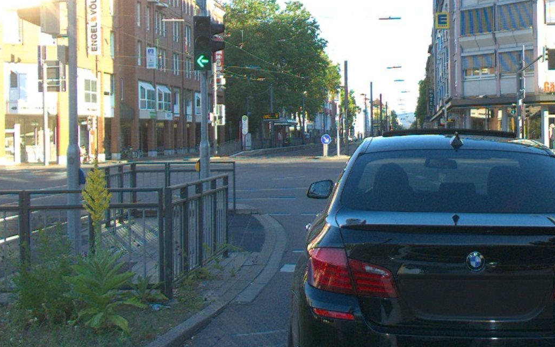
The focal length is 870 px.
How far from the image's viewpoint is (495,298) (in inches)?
148

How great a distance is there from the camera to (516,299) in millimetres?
3759

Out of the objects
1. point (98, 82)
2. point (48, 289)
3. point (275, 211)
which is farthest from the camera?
point (98, 82)

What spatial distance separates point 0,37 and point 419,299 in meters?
58.8

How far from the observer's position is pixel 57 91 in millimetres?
58148

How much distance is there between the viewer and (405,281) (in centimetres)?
391

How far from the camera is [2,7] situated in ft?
193

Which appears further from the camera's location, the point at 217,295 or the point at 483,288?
the point at 217,295

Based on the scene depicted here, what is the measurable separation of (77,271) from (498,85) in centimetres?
5306

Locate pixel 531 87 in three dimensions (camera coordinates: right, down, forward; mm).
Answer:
(16529, -5296, 55097)

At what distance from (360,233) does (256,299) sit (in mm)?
4067

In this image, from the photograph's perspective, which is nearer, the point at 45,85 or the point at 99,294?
the point at 99,294

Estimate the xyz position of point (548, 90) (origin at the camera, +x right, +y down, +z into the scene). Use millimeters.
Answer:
(17444, -5058, 54297)

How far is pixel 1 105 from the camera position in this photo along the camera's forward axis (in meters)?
59.1

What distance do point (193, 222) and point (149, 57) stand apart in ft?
235

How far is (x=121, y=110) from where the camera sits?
239 feet

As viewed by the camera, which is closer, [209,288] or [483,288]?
[483,288]

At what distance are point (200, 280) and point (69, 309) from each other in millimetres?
1821

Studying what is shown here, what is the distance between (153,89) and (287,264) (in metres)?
71.4

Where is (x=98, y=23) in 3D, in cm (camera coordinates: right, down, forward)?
(-1299, -1048, 6467)

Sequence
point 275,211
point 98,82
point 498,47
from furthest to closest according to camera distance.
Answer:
point 98,82 → point 498,47 → point 275,211

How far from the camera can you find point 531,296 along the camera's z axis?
373cm

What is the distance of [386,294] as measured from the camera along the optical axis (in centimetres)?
391
